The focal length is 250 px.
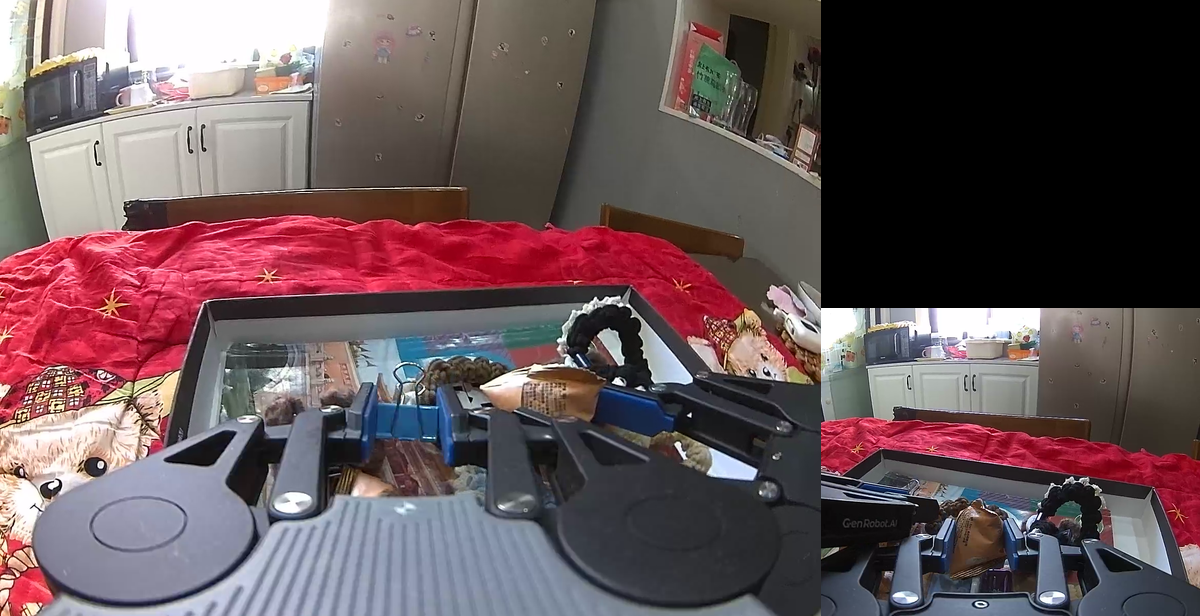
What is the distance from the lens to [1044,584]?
0.210 feet

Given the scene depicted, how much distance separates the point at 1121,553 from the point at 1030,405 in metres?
1.554

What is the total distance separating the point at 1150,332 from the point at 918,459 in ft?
3.861

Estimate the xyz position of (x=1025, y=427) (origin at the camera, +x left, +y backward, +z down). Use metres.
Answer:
(-0.033, -0.536, -0.074)

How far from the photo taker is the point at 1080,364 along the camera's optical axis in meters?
1.079

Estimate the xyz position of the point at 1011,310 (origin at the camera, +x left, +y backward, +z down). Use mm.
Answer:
(-39, -1739, -1200)

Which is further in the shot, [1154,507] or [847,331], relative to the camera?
[847,331]

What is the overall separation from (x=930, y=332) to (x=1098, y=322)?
54.36 inches

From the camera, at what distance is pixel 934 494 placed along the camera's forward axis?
0.259 meters

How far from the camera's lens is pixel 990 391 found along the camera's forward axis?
5.234 ft

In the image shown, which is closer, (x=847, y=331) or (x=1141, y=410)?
(x=1141, y=410)

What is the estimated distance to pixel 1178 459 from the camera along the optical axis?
363 millimetres

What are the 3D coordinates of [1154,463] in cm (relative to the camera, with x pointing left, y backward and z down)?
(-22.8, -34.6, 0.2)

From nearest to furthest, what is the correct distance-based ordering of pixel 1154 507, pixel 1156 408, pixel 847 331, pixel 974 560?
pixel 974 560 < pixel 1154 507 < pixel 1156 408 < pixel 847 331

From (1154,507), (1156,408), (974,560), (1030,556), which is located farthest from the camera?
(1156,408)

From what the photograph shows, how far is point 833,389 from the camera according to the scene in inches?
62.46

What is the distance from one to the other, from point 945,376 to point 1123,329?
1166mm

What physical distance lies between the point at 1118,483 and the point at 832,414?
7.005 feet

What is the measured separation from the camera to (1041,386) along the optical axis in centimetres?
117.2

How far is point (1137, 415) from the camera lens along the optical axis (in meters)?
1.114

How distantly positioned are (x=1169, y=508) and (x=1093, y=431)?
1.000m

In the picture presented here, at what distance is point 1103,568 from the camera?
0.231 ft

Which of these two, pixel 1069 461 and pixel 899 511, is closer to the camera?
pixel 899 511
